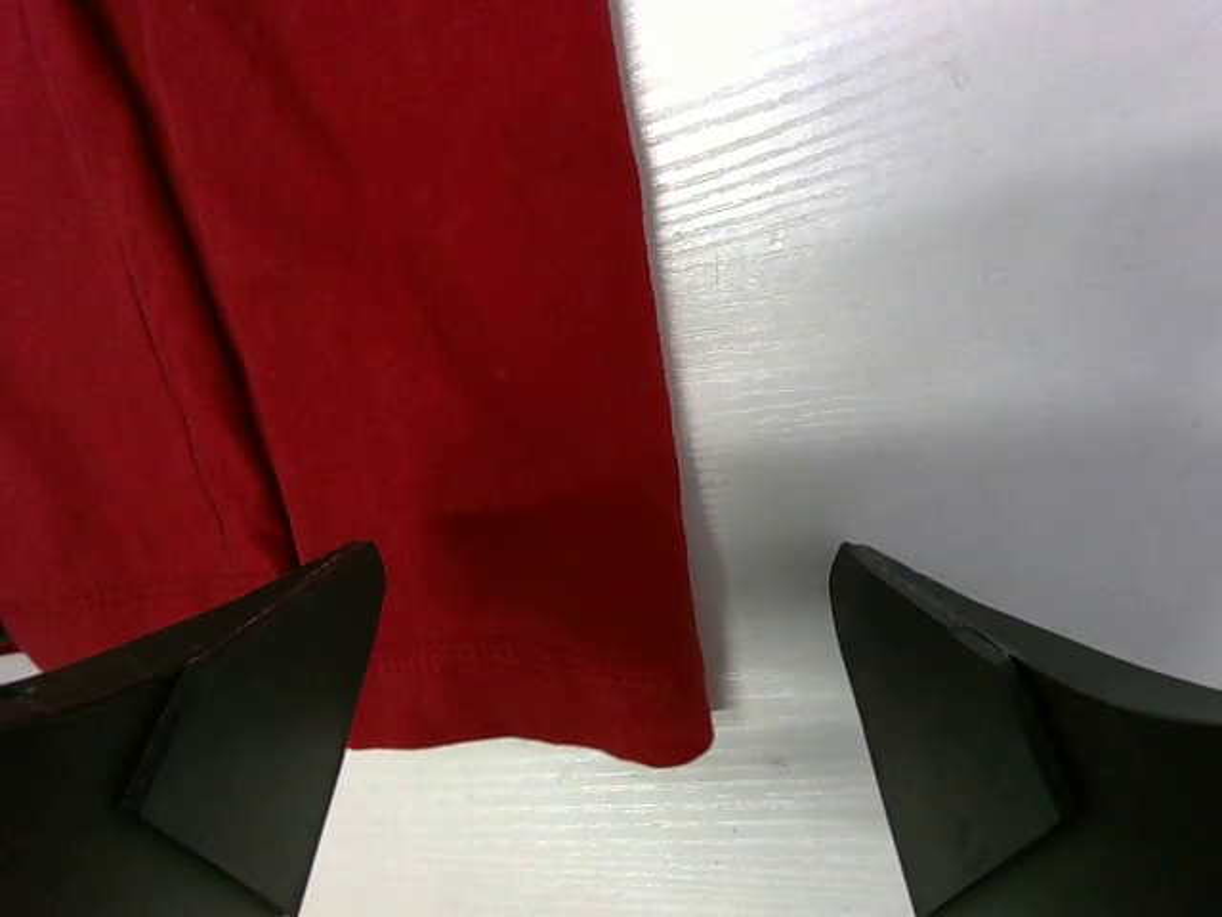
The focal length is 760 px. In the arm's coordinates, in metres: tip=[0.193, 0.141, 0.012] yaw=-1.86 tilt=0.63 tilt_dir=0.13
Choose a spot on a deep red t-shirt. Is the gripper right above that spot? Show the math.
Deep red t-shirt: pixel (329, 300)
Where the gripper would land: (614, 547)
Error right in the picture: about -0.063 m
Error up in the picture: about 0.049 m
Picture right, in the arm's axes = (cos(yaw), sin(yaw)) = (cos(-1.86), sin(-1.86)) = (-0.285, -0.958)
Picture up, in the arm's axes = (-sin(yaw), cos(yaw)) = (0.958, -0.285)
Move = error right * picture right + error up * picture up = -0.063 * (-0.285, -0.958) + 0.049 * (0.958, -0.285) = (0.065, 0.046) m
Target = tip + move = (0.193, 0.141) + (0.065, 0.046) = (0.258, 0.187) m
Distance to move = sqrt(0.065^2 + 0.046^2) = 0.080 m
Lined up (within 0.02 m)? 0.080 >= 0.02, so no
